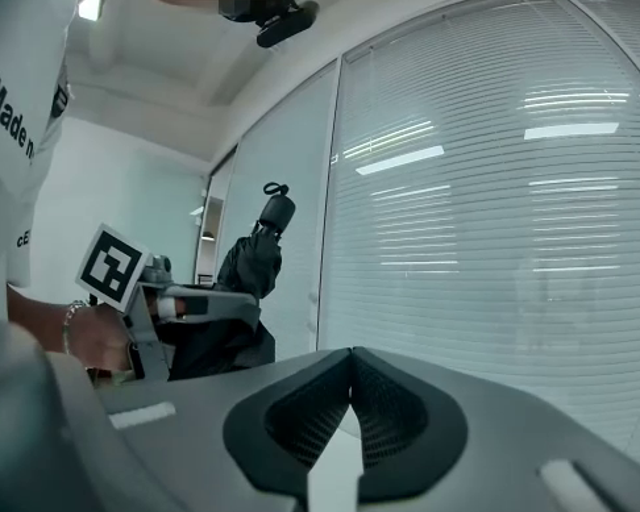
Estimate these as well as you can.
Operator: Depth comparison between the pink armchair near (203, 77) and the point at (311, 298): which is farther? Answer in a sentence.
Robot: This image doesn't seem to have a pink armchair in it.
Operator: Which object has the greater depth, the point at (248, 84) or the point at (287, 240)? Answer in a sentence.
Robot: That's the point at (248, 84).
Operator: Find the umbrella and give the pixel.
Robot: (253, 267)
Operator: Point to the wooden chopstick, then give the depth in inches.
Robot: I don't see any wooden chopstick in this image.
